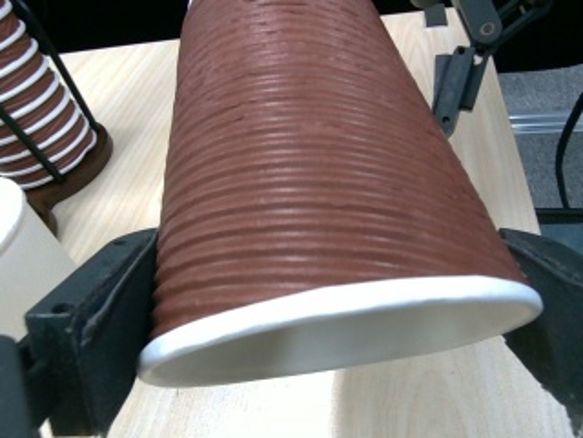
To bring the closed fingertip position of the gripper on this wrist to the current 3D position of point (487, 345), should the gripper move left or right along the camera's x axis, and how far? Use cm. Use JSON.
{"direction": "right", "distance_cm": 8.5}

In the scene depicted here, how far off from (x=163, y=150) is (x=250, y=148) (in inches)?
11.71

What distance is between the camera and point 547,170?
1088 millimetres

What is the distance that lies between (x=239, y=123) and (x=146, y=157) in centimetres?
29.4

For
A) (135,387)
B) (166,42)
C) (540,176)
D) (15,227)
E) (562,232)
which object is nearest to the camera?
(15,227)

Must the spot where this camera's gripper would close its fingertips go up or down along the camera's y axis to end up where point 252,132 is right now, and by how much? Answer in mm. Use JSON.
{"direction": "up", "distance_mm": 24}

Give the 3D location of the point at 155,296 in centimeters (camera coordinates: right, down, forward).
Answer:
(-2.6, 1.5, 7.6)

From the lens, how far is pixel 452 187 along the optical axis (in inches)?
2.90

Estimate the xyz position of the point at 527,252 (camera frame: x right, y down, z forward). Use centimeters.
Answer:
(4.8, 0.7, 8.0)

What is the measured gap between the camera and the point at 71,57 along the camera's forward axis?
20.59 inches

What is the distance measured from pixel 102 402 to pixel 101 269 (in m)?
0.023

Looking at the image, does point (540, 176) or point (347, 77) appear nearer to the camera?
point (347, 77)

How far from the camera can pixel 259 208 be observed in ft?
0.212

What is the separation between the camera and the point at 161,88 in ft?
1.376

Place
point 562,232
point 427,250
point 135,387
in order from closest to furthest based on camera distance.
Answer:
1. point 427,250
2. point 135,387
3. point 562,232

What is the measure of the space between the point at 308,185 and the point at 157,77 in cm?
42.9

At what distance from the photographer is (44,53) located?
0.315m

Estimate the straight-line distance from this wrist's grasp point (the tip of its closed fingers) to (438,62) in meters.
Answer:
0.100

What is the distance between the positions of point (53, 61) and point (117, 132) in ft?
0.263

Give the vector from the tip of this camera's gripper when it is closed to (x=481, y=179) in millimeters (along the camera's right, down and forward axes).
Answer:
(116, -34, 147)

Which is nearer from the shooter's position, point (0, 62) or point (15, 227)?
point (15, 227)

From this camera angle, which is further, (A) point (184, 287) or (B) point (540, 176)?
(B) point (540, 176)

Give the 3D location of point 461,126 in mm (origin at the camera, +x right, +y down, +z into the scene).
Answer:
(129, -70, 297)

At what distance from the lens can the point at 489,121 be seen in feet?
0.970

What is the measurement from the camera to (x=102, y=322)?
0.065 metres

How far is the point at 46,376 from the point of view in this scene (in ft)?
0.202

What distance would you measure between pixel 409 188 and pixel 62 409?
0.223 feet
